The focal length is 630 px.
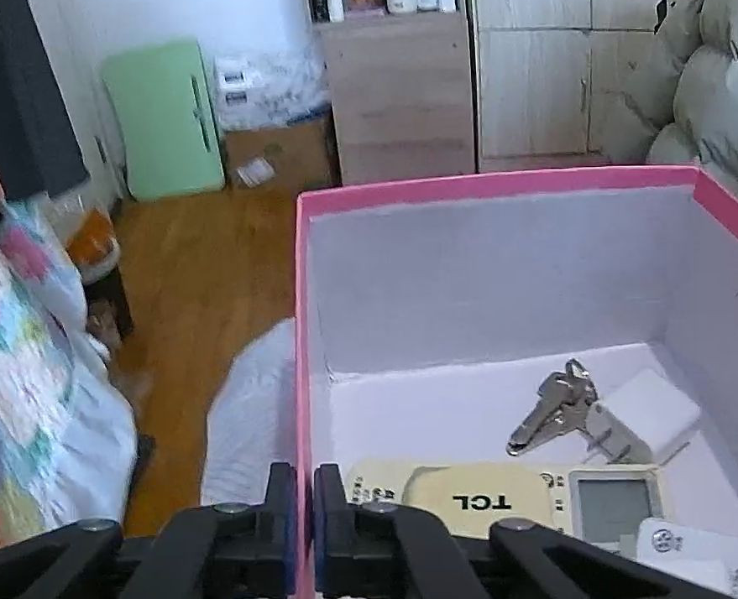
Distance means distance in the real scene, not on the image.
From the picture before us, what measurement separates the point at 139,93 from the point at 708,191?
2.235 m

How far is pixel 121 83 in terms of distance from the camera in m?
2.115

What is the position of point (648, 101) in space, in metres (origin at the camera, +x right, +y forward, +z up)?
(0.616, 1.230, 0.432)

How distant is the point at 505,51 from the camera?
1.821 m

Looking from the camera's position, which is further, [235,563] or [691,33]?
[691,33]

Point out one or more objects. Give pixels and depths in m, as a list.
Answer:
- white packet (723,551): 0.206 m
- pink box (492,182): 0.282 m
- remote (508,497): 0.228 m
- white charger (648,414): 0.274 m

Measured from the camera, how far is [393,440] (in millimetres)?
302

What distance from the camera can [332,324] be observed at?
0.320m

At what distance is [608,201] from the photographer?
0.290m

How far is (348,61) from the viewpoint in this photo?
1.847 m

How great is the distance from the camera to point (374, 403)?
32.4cm

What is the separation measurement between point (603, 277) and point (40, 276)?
0.980m

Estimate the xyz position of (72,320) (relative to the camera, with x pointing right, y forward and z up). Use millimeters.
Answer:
(-557, 1095, -36)

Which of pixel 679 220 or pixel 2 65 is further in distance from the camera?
pixel 2 65

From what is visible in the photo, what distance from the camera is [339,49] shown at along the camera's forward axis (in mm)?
1828

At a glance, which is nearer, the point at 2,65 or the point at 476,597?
the point at 476,597

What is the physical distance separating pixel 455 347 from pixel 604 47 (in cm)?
183.2

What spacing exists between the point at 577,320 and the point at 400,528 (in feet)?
0.857
